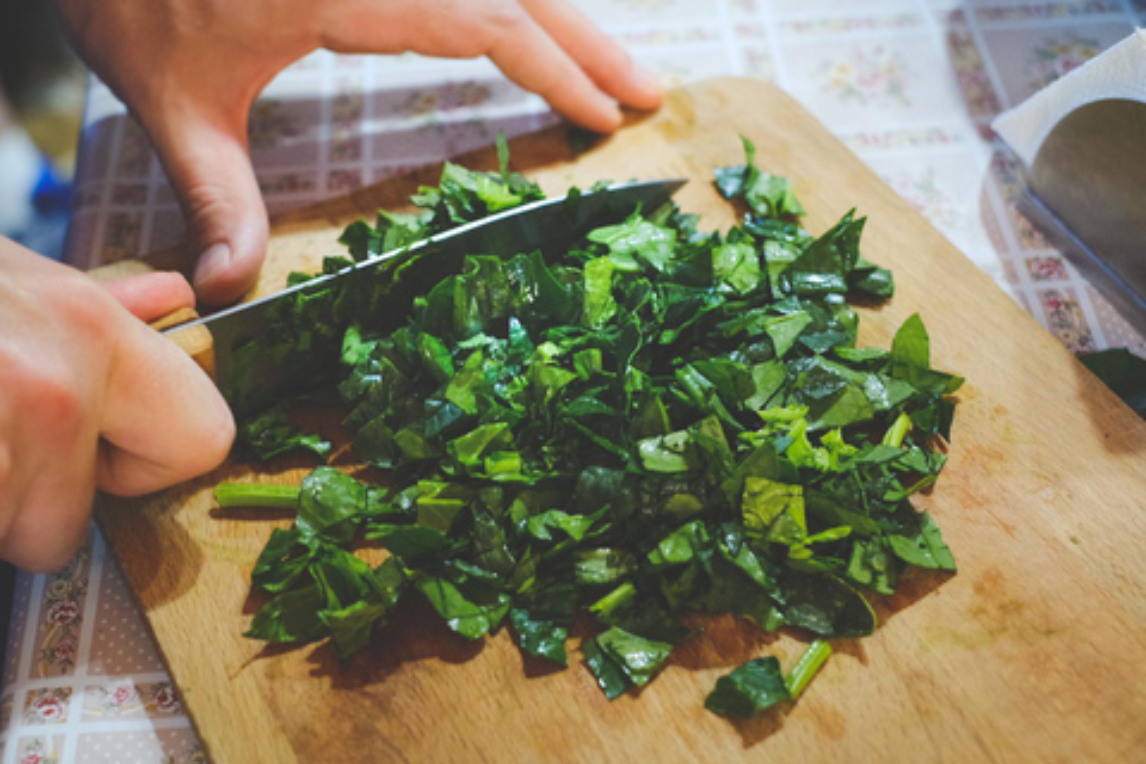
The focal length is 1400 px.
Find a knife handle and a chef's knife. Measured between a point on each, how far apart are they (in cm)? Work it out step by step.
Knife handle: pixel (189, 337), depth ≈ 44.2 cm
Chef's knife: pixel (414, 275), depth ≈ 47.3 cm
Difference across the image ≈ 7.1 cm
Depth difference = 47.3 - 44.2 = 3.1 cm
Total distance = √(difference across the image² + depth difference²) = √(7.1² + 3.1²) = 7.7 cm
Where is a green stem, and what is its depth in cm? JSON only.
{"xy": [256, 495], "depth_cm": 44.8}
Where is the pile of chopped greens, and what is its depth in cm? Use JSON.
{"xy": [612, 442], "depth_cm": 43.7}
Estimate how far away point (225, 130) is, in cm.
51.4
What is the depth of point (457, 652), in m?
0.42
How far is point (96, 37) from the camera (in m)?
0.52
